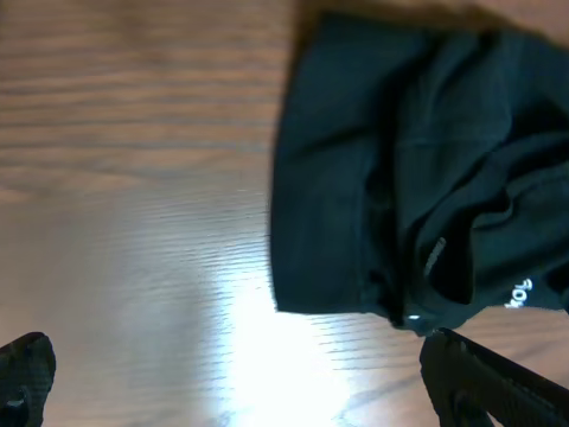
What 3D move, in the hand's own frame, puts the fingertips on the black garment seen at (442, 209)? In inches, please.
In the tool frame, the offset from the fingertips to the black garment seen at (442, 209) is 4.7 inches to the right, 0.9 inches down and 5.1 inches forward.

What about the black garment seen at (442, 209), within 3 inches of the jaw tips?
no

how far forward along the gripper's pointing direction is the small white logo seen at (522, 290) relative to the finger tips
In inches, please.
Roughly 5.8 inches ahead of the tips.

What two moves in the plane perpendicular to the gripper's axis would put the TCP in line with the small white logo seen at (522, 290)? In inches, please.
The gripper should go 7.9 inches to the right and 3.7 inches down.

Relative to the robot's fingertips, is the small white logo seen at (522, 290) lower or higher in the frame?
In the frame, the small white logo seen at (522, 290) appears higher than the robot's fingertips.

